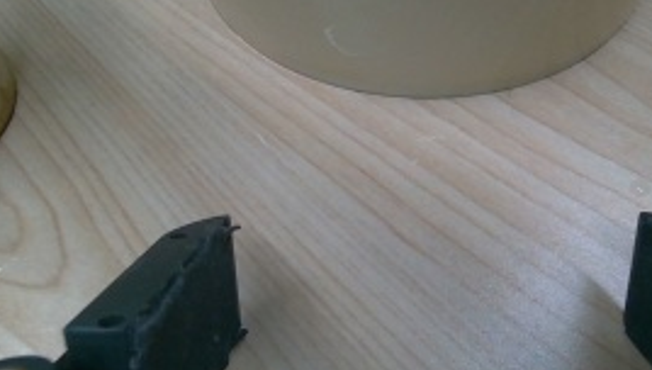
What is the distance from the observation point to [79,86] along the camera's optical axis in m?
0.142

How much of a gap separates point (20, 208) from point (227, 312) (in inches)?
2.52

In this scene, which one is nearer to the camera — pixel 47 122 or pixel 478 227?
pixel 478 227

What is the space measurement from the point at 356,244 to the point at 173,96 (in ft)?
0.202

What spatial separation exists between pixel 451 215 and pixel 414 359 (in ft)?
0.105

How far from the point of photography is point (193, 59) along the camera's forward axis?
0.143m

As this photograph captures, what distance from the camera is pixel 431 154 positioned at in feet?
0.395

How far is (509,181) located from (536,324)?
33 mm

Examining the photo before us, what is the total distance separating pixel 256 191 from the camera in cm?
12.0

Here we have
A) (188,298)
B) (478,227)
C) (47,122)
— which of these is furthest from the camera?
(47,122)

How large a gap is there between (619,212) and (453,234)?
1.44 inches

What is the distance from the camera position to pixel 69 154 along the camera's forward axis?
0.131 metres

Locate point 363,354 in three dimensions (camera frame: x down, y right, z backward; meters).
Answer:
(0.032, 0.007, -0.098)

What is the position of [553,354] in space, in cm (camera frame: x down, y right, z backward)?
(3.2, 4.3, -9.4)

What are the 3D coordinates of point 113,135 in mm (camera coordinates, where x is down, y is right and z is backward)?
(-12, -50, -132)

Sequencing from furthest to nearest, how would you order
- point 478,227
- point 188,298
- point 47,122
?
point 47,122, point 478,227, point 188,298

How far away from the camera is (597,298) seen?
9.9 centimetres

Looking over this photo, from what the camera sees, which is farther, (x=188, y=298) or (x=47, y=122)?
(x=47, y=122)

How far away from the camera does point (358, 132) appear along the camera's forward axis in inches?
4.95

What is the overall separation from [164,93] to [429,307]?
8.4 cm

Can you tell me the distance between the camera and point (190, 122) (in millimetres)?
132

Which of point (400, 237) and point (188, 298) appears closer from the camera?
point (188, 298)

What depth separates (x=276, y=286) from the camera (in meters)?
0.108
